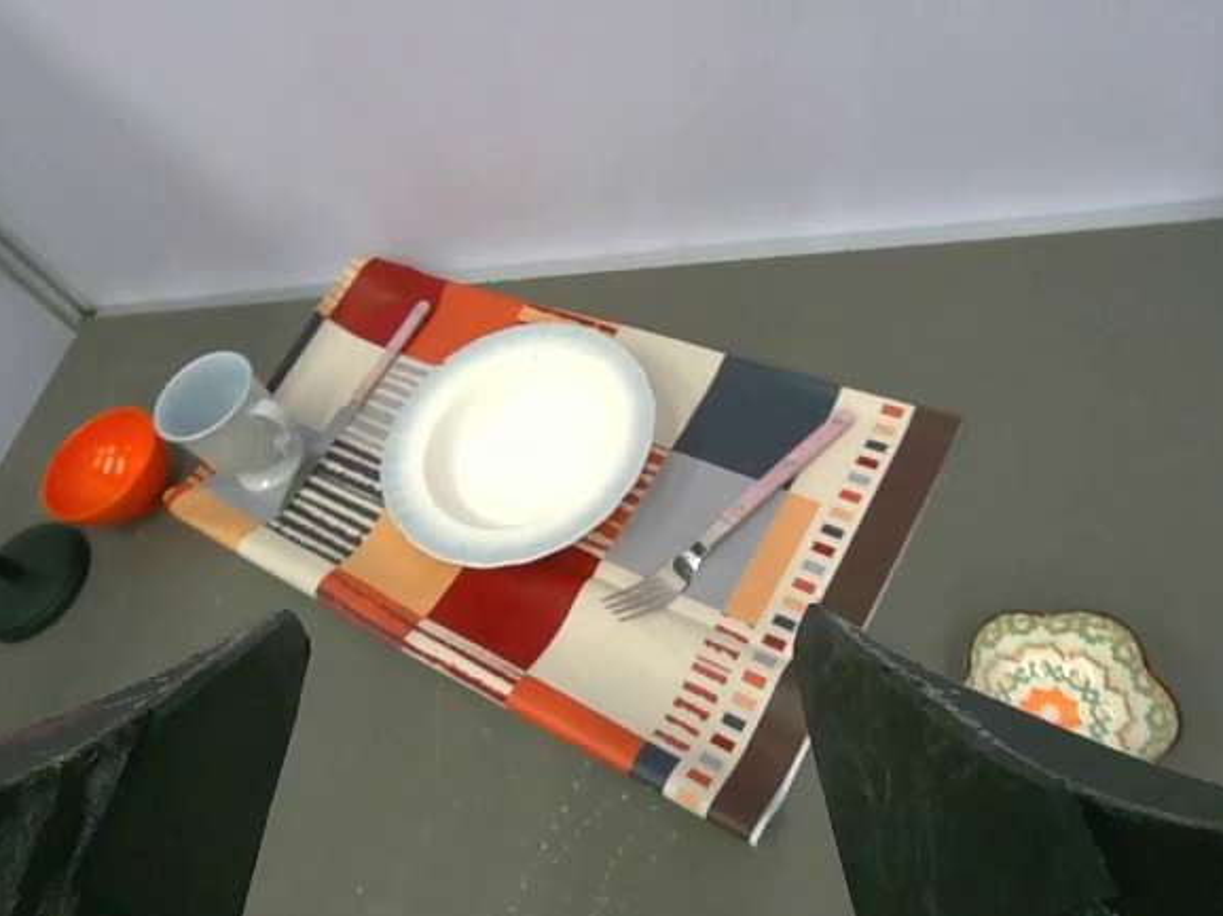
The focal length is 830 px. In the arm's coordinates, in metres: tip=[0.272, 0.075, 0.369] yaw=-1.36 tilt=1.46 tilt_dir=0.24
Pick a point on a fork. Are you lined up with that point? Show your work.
Fork: at (659, 591)
Spot straight below the gripper: (758, 910)
Error right in the image ≈ -0.039 m
Error up in the image ≈ 0.194 m
Image right, in the arm's axes = (cos(yaw), sin(yaw)) = (cos(-1.36), sin(-1.36)) = (0.209, -0.978)
Image up, in the arm's axes = (-sin(yaw), cos(yaw)) = (0.978, 0.209)
Move = error right × image right + error up × image up = -0.039 × (0.209, -0.978) + 0.194 × (0.978, 0.209) = (0.182, 0.079) m
New position = tip + move = (0.272, 0.075) + (0.182, 0.079) = (0.454, 0.154) m
Distance to move = √(0.182² + 0.079²) = 0.198 m
Lined up (within 0.02 m)? 0.198 ≥ 0.02, so no
